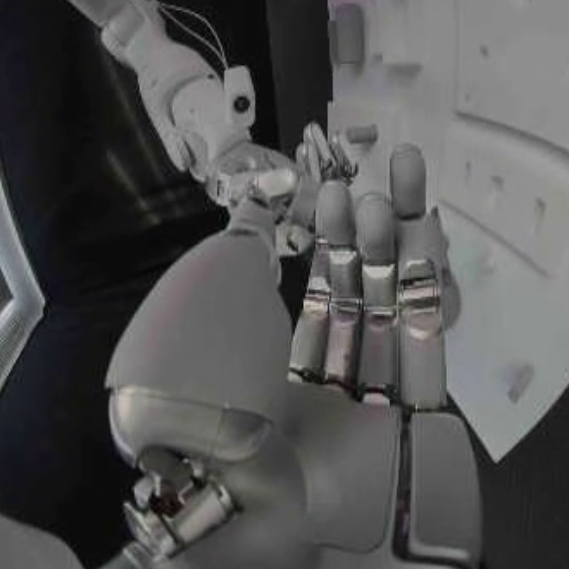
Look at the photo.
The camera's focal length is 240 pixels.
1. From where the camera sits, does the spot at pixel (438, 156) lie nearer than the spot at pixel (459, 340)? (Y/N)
Y
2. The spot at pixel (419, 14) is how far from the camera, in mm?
126 millimetres
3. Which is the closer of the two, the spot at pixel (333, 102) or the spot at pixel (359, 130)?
the spot at pixel (359, 130)
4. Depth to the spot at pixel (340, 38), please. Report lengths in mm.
205 millimetres
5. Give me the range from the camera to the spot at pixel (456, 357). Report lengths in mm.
213 millimetres
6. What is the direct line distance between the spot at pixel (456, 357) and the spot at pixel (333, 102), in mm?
319 millimetres
